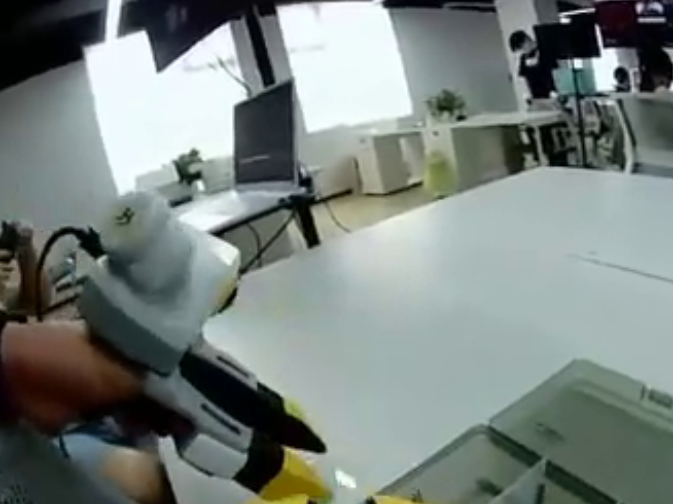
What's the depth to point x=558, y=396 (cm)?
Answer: 28 cm
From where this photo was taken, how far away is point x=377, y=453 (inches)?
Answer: 12 in
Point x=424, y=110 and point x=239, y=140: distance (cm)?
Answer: 522 cm
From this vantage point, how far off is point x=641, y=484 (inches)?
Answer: 7 in
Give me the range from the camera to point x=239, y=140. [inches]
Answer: 45 in
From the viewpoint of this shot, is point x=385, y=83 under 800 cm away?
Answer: yes
